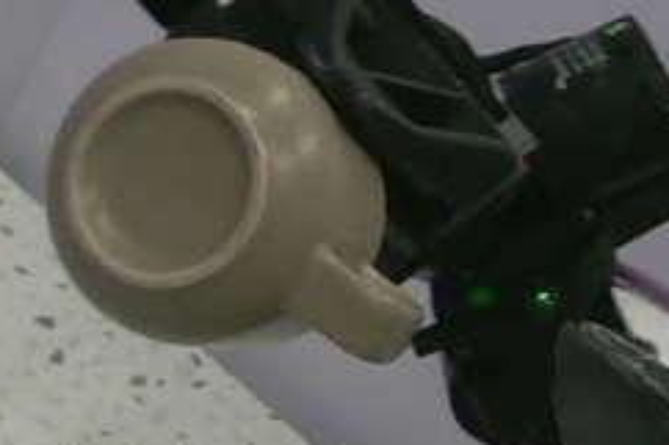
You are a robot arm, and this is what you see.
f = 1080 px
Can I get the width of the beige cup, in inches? 2.7 inches
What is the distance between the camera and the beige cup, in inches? 7.8 inches
